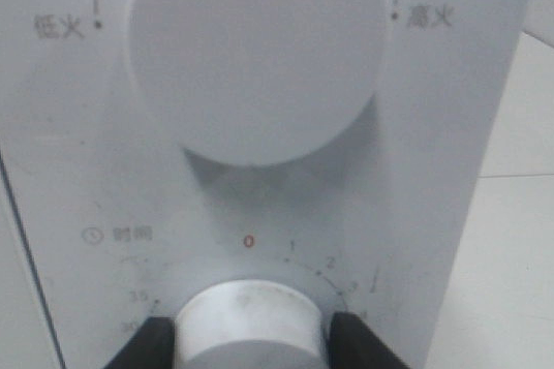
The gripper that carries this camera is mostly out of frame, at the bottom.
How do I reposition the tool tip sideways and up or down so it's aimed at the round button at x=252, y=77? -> Right by 0mm, up by 65mm.
